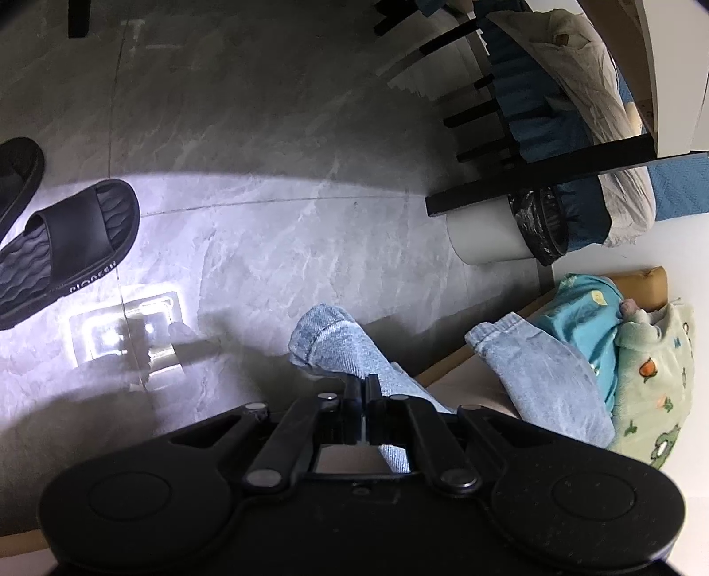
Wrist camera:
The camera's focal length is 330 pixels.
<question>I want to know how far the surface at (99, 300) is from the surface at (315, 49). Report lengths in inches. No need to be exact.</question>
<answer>26 inches</answer>
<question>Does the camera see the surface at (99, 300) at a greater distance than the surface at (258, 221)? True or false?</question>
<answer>false</answer>
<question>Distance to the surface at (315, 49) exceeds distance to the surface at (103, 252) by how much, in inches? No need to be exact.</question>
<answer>10 inches</answer>
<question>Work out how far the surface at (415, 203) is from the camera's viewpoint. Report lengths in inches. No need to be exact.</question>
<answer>29 inches</answer>
